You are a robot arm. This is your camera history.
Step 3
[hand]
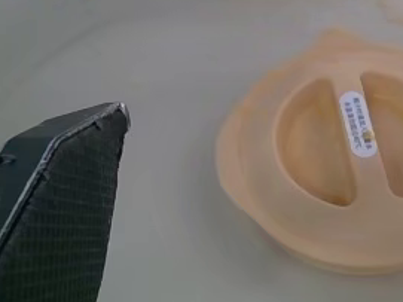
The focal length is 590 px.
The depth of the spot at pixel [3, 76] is 37.2 centimetres.
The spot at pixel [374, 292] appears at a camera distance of 25.8 centimetres.
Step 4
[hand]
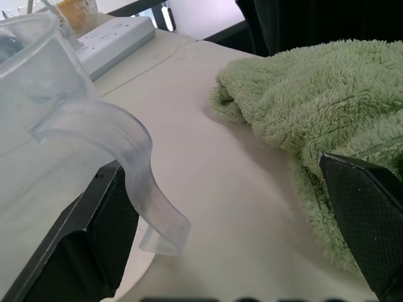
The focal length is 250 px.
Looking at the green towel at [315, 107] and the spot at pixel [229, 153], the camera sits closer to the green towel at [315, 107].
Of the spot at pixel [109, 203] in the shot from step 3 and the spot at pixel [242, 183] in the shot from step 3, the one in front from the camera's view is the spot at pixel [109, 203] in the shot from step 3.
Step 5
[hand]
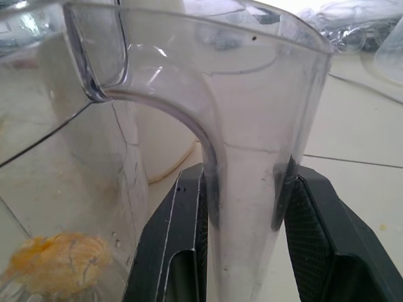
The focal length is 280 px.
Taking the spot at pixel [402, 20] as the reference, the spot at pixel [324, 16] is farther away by 9.6 centimetres.
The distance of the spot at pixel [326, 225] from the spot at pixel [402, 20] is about 43.8 centimetres.
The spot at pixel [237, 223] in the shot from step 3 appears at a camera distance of 28.8 centimetres.
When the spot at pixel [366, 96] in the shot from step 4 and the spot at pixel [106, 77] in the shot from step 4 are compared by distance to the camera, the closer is the spot at pixel [366, 96] in the shot from step 4.
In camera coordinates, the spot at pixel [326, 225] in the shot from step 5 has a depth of 6.3 centimetres.
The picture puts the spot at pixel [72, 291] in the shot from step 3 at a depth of 7.9 centimetres.
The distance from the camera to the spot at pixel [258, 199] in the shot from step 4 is 14.0 centimetres.
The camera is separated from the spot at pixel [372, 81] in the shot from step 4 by 11.1 centimetres.
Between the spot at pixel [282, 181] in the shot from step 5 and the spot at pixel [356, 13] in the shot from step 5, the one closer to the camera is the spot at pixel [282, 181] in the shot from step 5.
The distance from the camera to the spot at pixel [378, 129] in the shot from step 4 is 10.0 centimetres.
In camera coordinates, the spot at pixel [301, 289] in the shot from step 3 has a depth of 26.5 centimetres.
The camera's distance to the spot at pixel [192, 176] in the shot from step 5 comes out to 7.8 centimetres.
